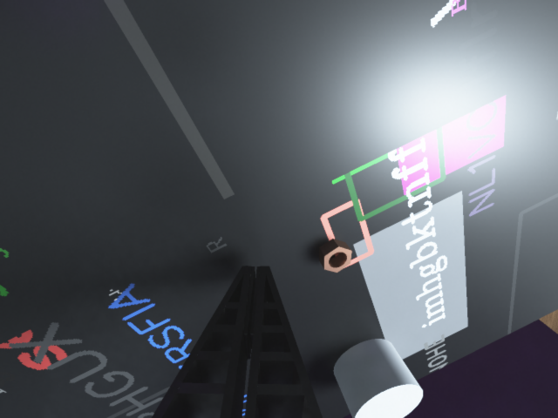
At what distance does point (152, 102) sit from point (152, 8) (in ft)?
0.079

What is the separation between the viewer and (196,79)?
87 mm

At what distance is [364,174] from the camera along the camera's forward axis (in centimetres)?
11.7

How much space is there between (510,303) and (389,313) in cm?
9.9

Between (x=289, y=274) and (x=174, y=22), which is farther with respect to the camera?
(x=289, y=274)

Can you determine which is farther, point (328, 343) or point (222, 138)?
point (328, 343)

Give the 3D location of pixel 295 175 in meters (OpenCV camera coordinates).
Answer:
(0.006, -0.013, 0.110)

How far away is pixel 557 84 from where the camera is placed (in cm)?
11.9

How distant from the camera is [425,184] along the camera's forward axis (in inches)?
5.03

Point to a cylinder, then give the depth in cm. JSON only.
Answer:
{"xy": [377, 381], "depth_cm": 15.4}

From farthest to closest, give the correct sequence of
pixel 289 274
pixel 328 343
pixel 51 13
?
pixel 328 343 → pixel 289 274 → pixel 51 13

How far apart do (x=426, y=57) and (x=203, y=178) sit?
0.089m

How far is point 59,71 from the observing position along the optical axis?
0.078 metres

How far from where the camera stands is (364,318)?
164 millimetres

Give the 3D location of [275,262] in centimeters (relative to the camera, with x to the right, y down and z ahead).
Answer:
(-0.1, 2.4, 12.8)

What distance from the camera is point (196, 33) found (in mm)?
81

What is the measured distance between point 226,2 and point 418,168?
0.095 meters

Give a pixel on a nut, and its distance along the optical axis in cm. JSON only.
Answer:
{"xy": [337, 259], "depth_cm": 13.3}

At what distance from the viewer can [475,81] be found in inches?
4.32
